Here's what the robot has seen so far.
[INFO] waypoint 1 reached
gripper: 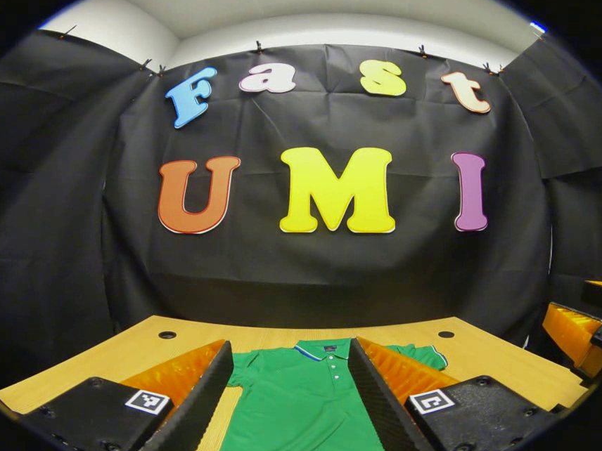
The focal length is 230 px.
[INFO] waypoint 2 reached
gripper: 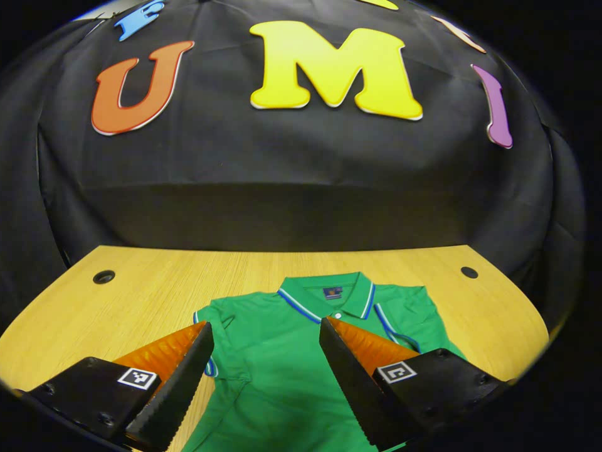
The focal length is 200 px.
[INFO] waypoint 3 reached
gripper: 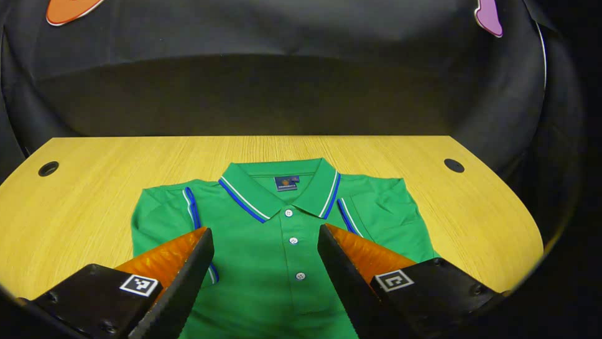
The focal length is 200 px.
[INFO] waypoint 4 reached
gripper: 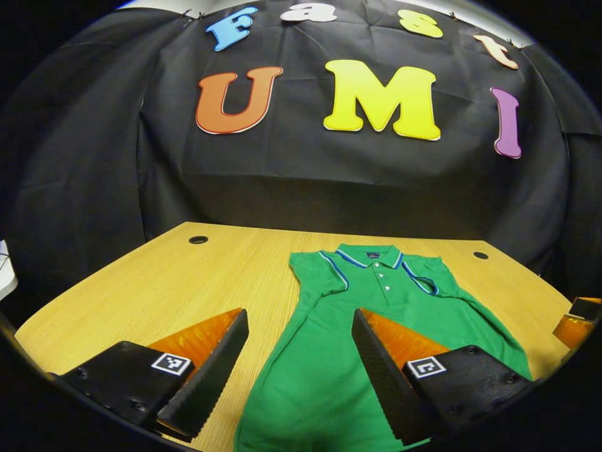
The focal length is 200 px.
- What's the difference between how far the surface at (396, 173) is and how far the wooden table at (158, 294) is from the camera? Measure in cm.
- Around 22.6 cm
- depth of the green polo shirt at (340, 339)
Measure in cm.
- Around 22.6 cm
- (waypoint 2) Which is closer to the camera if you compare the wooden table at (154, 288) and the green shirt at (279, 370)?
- The green shirt
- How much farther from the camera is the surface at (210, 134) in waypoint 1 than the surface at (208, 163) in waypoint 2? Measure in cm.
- 34.7 cm
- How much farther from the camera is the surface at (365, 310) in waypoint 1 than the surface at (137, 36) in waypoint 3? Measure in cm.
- 49.9 cm
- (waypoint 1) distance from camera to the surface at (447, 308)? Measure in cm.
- Around 62.9 cm
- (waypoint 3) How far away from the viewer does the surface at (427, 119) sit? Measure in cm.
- Around 39.9 cm
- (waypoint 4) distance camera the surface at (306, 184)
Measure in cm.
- Around 54.2 cm
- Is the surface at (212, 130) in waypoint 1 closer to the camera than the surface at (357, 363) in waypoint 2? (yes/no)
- No
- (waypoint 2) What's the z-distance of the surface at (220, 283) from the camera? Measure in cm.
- Around 33.7 cm
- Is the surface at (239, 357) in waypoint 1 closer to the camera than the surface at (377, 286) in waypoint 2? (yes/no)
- No
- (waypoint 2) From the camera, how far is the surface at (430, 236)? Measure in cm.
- Around 48.3 cm
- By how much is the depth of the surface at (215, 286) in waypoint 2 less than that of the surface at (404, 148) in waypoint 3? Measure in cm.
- 9.4 cm
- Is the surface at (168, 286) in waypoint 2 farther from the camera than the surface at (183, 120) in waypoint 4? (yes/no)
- No
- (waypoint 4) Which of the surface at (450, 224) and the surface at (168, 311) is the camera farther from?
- The surface at (450, 224)
